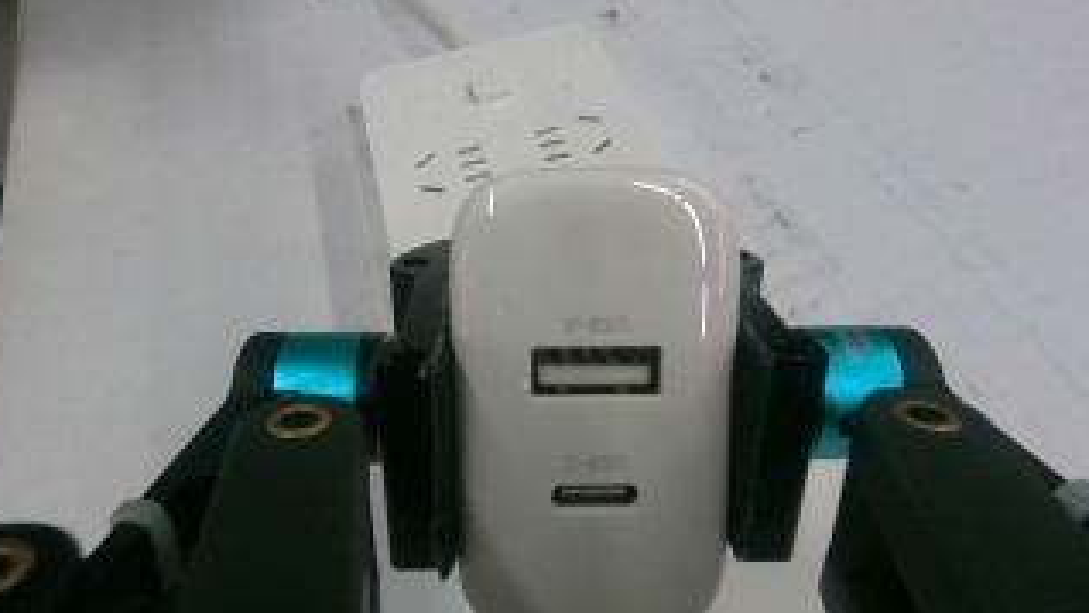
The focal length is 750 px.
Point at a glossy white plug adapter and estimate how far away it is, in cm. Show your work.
Pixel: (594, 248)
Opposite edges: (460, 402), (727, 402)
Size in pixels = 727 - 460 = 267 px
True size ~ 3.3 cm
Distance from the camera = focal length * true size / size in pixels = 750 * 3.3 / 267 = 9.3 cm
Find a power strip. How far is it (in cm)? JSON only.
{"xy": [511, 104], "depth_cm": 24.7}
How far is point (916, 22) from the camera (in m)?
0.301
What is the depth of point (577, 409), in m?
0.091
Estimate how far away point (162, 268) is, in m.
0.261
